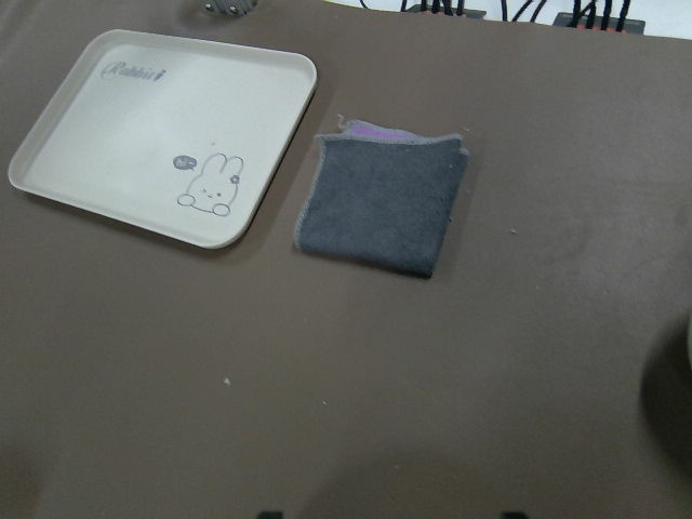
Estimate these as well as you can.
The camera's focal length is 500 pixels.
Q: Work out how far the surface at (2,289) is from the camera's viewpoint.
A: Close to 49.5 cm.
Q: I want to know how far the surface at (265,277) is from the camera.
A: Looks like 43.0 cm.
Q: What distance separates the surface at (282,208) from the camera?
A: It's about 45.4 cm away.
